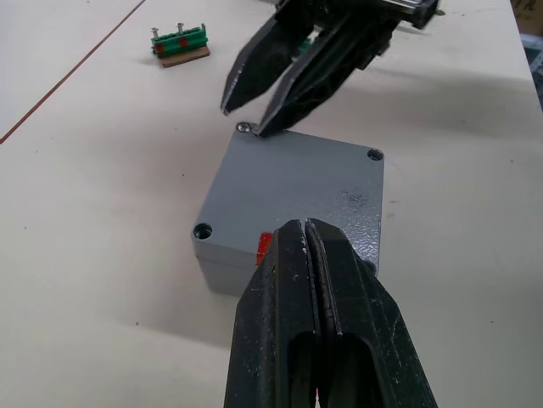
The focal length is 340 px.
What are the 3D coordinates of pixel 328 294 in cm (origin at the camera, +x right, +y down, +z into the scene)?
(1.1, 1.8, 6.4)

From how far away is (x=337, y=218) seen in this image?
137mm

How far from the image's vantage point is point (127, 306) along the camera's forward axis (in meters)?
0.17

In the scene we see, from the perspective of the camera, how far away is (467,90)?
29.2cm

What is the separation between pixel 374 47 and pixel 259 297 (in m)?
0.14

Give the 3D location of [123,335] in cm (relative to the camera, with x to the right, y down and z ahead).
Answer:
(-7.1, 6.3, 15.9)

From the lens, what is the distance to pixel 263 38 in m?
0.17

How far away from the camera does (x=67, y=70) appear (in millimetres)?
268

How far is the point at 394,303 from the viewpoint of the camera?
64 millimetres

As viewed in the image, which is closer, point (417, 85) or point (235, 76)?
point (235, 76)

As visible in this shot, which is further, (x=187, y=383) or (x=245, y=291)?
(x=187, y=383)

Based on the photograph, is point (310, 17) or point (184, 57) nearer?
point (310, 17)

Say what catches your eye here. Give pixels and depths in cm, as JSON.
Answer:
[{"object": "small green screw holder", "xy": [179, 45], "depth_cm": 27.6}, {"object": "lid", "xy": [293, 183], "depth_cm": 14.6}]

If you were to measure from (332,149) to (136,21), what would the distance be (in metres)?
0.26

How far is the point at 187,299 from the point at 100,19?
0.945 ft

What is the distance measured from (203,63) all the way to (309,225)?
244mm

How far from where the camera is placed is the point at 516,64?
1.068 ft

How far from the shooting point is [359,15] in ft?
0.50
